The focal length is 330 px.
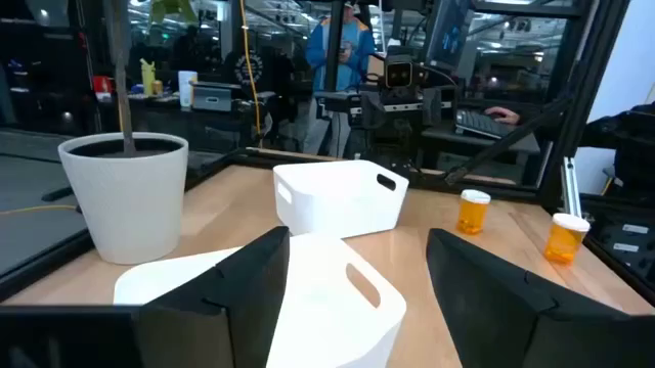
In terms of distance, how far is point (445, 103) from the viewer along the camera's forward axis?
1.840 feet

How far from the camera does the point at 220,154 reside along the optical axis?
0.813m

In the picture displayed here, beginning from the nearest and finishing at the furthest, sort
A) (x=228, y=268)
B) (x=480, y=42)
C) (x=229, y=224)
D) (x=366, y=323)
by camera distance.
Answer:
1. (x=228, y=268)
2. (x=366, y=323)
3. (x=229, y=224)
4. (x=480, y=42)

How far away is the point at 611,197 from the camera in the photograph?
74.9 cm

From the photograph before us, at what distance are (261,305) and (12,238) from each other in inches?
101.38

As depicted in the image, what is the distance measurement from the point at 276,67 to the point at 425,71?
2706 millimetres

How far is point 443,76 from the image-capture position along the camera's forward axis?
0.571 meters

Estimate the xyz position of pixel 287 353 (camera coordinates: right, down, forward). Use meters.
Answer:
(-0.039, 0.150, 0.299)

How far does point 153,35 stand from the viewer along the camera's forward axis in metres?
2.824

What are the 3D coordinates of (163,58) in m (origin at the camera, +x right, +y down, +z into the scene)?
(-1.441, -1.110, 2.831)

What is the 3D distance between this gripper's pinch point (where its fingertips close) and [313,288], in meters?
0.261

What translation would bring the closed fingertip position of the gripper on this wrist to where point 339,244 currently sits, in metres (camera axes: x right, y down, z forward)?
(-0.001, 0.039, 0.224)

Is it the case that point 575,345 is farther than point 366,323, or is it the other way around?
point 366,323

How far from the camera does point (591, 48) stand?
23.82 inches

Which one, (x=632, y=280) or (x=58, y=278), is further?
(x=632, y=280)

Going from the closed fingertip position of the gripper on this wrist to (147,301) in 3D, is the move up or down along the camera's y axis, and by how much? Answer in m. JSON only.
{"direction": "down", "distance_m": 0.072}

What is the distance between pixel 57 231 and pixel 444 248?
256.1cm

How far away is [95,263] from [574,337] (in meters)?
0.484

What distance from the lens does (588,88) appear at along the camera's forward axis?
627 millimetres

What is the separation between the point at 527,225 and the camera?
2.006ft

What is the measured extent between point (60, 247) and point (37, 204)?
8.567 feet

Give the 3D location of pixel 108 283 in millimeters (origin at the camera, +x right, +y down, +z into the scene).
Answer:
(-250, 109, 371)

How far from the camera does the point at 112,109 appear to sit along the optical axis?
2553 mm

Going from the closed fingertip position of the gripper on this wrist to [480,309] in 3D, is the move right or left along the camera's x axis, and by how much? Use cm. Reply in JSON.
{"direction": "right", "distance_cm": 2.5}

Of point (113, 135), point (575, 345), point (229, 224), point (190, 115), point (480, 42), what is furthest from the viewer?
point (480, 42)

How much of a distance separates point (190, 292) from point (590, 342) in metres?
0.067

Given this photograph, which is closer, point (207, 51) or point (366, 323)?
point (366, 323)
